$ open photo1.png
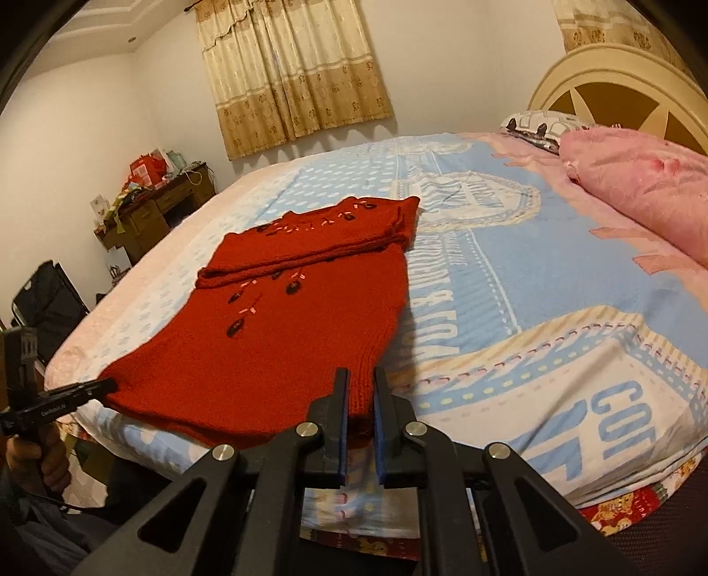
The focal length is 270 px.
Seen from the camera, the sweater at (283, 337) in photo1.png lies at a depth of 256 millimeters.
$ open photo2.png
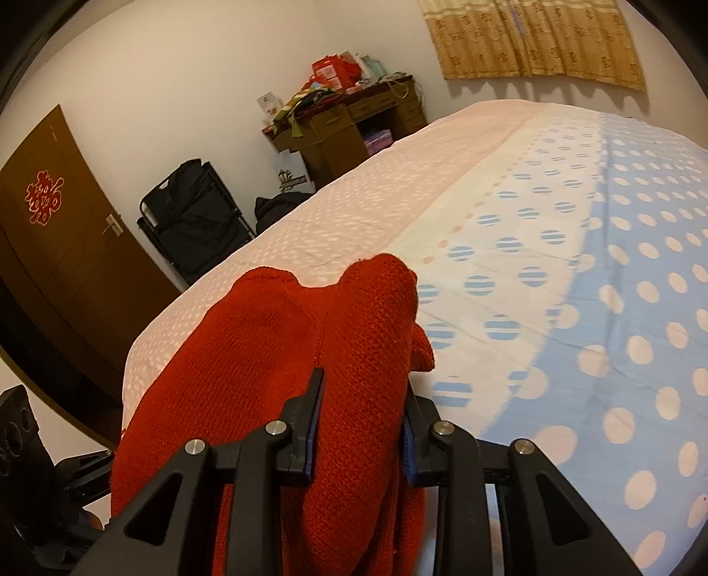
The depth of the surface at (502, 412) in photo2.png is 158 millimeters.
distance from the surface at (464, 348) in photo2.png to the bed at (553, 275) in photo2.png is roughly 122 millimeters
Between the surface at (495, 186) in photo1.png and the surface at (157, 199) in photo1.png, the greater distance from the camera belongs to the surface at (157, 199) in photo1.png.
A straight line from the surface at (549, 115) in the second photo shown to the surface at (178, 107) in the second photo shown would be 2012 millimeters long.
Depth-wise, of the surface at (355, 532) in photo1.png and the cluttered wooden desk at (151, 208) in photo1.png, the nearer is the surface at (355, 532) in photo1.png.
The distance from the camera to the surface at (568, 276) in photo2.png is 204 millimeters.
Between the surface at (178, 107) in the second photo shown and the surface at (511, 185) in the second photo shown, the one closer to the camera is the surface at (511, 185) in the second photo shown.
